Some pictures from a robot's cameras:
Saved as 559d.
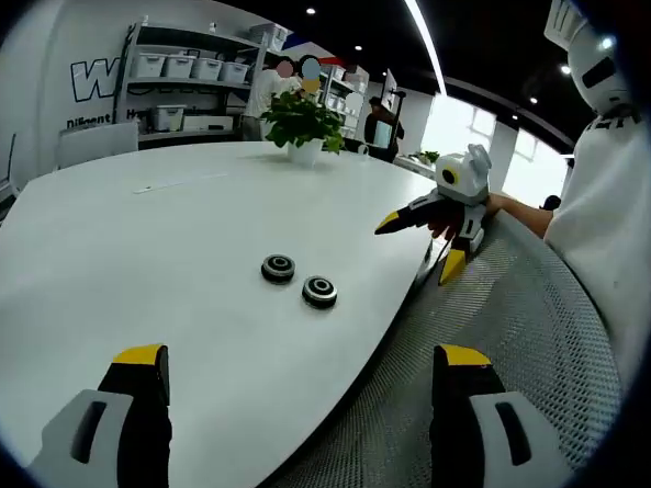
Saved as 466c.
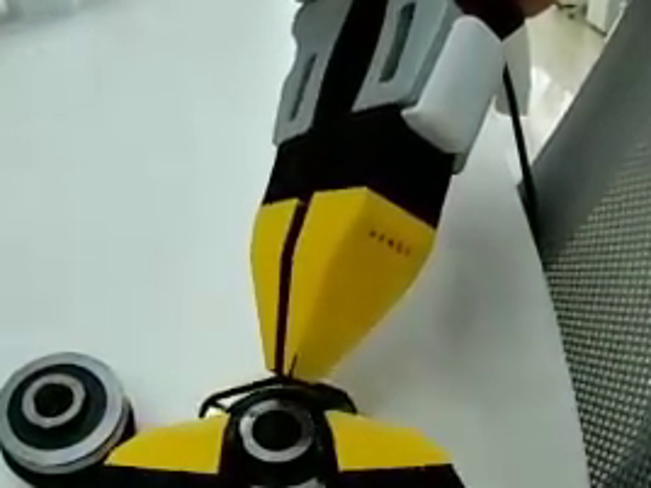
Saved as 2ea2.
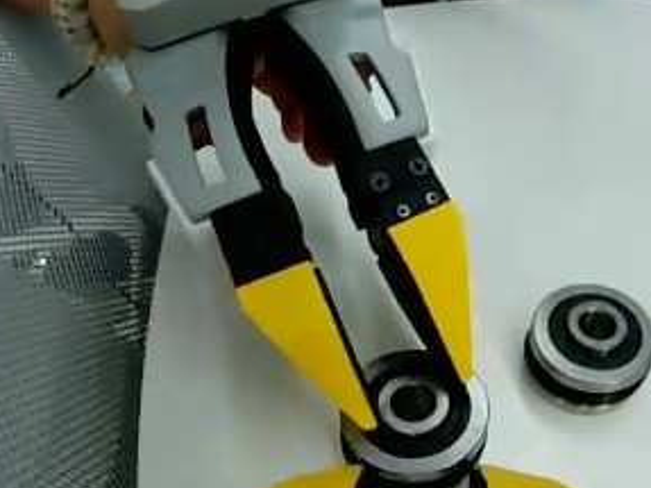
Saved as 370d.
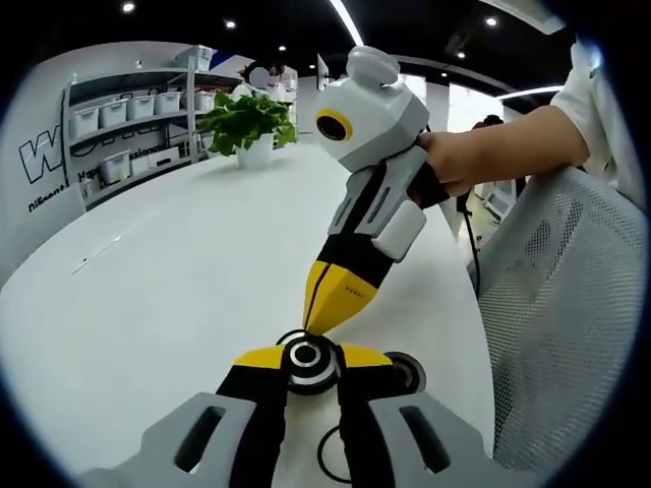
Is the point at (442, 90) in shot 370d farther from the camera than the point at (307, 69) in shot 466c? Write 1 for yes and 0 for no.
1
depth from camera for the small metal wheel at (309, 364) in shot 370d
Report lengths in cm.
11.3 centimeters
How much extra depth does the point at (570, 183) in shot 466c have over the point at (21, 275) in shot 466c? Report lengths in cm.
3.8 centimeters
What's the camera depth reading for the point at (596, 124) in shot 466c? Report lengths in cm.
22.5 centimeters
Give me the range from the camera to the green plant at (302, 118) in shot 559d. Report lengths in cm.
80.9 centimeters
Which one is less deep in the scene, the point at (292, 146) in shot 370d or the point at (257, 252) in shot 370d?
the point at (257, 252) in shot 370d
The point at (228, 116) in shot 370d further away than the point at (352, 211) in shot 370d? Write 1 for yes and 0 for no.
1
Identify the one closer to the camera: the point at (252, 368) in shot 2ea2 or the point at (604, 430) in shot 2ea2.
the point at (604, 430) in shot 2ea2
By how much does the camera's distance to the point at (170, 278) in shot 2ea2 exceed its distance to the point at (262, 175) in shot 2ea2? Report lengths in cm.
8.4 centimeters
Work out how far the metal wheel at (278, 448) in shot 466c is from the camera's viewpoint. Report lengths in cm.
12.9 centimeters
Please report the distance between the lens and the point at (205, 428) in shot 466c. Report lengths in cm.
10.9 centimeters
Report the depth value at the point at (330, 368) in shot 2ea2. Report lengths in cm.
11.9 centimeters
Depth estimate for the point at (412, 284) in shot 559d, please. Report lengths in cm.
37.1 centimeters
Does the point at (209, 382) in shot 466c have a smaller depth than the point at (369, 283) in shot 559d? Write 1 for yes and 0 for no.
1
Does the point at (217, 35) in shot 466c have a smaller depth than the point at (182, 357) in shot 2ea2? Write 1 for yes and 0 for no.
0
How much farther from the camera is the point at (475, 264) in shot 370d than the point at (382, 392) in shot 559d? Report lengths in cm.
3.3 centimeters
